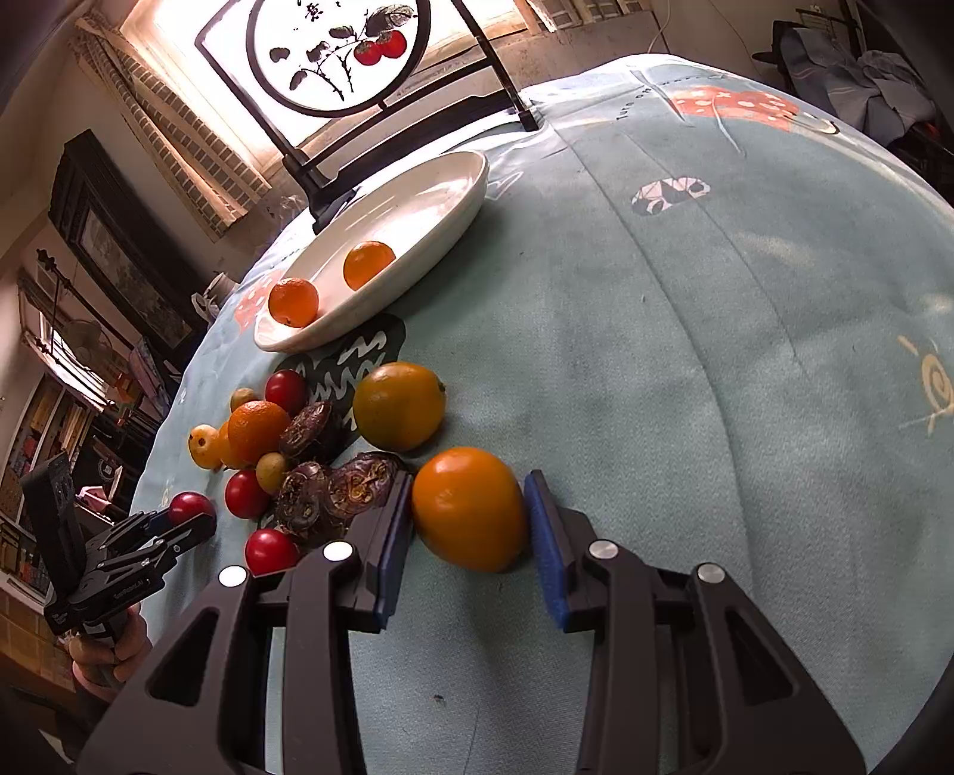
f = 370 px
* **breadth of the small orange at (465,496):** 1.3 inches.
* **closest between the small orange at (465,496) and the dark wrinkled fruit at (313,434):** The small orange.
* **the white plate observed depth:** 12.4 inches.
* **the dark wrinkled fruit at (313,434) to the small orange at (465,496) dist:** 4.4 inches.
